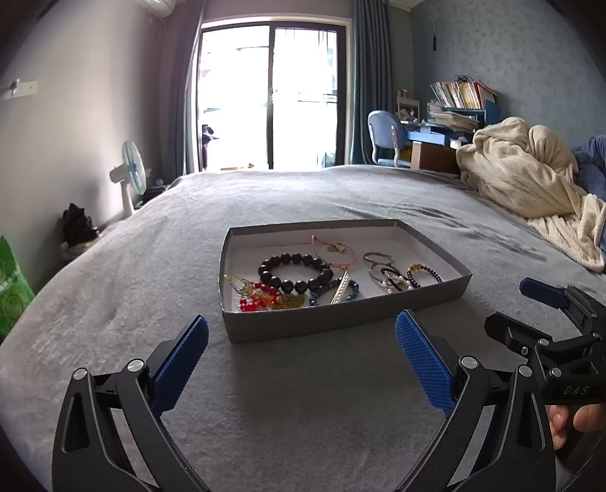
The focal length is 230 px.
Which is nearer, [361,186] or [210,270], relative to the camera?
[210,270]

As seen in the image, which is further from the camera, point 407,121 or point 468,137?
point 407,121

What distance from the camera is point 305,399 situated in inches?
5.59

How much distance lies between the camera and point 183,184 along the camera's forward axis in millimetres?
784

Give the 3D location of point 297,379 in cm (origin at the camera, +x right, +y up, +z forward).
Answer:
(-0.4, -9.9, 15.9)

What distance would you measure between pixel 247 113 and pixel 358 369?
2.939m

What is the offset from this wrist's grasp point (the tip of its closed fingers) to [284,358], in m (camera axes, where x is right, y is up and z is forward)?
(-0.015, -0.054, 0.046)

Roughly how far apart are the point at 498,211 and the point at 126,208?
2267 millimetres

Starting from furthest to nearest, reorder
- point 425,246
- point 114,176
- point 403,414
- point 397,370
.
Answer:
point 114,176
point 425,246
point 397,370
point 403,414

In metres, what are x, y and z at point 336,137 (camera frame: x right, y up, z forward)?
(0.370, 1.272, 2.403)

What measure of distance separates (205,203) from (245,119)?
7.957ft

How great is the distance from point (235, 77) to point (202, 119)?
66.9cm

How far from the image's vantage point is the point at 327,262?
323 mm

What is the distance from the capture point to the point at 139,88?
1.362 metres

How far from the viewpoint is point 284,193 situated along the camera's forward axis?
65.4 cm

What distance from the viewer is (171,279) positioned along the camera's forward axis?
0.267 metres

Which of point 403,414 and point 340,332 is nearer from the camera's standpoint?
point 403,414

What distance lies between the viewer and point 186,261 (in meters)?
0.309

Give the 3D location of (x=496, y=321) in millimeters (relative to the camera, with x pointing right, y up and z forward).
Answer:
(127, -47, 109)

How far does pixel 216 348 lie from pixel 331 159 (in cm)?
266.1

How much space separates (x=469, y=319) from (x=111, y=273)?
0.480 metres

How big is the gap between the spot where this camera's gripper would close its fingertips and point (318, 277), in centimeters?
13.9

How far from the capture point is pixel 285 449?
104 millimetres

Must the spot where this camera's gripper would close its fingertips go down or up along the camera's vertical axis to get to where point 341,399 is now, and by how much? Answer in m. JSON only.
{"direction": "down", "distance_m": 0.073}

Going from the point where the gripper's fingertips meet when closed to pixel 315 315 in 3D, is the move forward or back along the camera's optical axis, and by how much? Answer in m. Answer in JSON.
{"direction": "forward", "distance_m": 0.060}

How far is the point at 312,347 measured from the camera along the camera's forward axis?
0.621ft

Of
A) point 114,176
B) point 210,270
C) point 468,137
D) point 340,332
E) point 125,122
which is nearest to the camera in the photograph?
point 340,332
